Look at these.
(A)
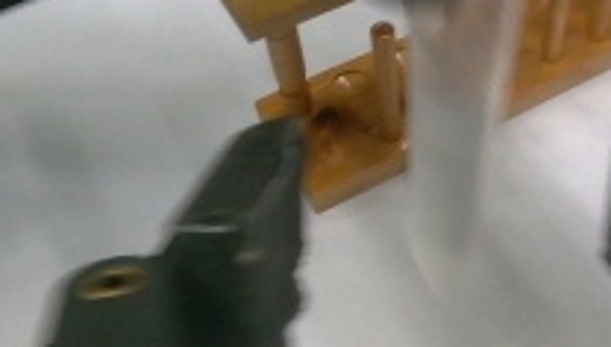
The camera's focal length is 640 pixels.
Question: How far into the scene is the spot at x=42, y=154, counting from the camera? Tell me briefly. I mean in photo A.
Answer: Approximately 337 mm.

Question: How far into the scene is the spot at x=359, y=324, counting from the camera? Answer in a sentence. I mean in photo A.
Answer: The depth is 248 mm.

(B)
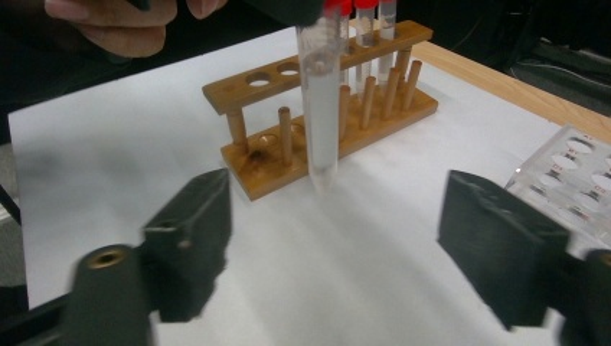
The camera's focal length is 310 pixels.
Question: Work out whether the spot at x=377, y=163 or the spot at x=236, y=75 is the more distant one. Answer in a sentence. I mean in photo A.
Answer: It's the spot at x=236, y=75.

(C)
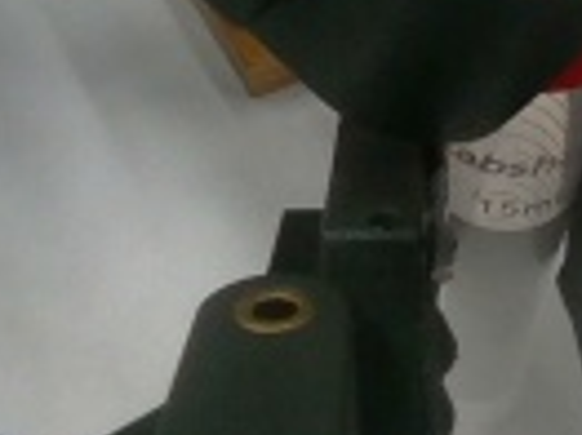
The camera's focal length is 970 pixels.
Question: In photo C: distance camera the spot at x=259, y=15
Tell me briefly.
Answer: 73 mm, roughly.

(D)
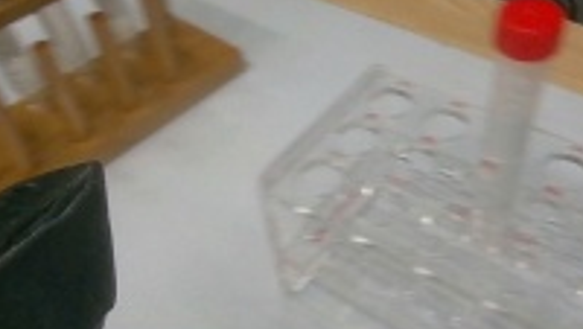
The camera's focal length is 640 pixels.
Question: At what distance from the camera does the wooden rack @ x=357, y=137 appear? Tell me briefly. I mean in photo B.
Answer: About 317 mm from the camera.

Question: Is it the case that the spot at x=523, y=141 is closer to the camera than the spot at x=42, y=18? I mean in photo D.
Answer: Yes

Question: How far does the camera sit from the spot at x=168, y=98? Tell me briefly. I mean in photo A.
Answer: Close to 351 mm.

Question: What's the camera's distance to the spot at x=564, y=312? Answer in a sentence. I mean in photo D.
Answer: I'd say 176 mm.

